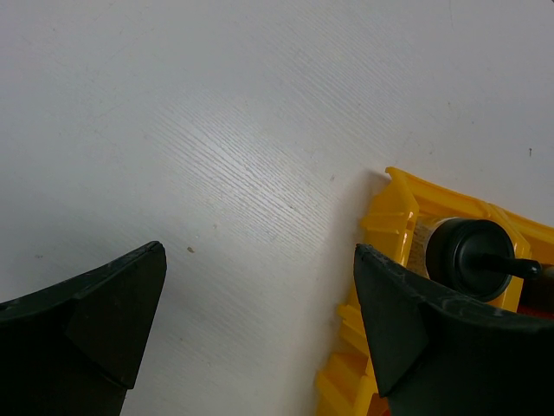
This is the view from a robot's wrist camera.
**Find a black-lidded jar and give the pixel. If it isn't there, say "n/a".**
[472, 255]

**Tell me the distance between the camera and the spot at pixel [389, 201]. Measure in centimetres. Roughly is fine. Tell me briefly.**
The depth at the spot at pixel [389, 201] is 31 cm.

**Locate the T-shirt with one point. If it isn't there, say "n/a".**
n/a

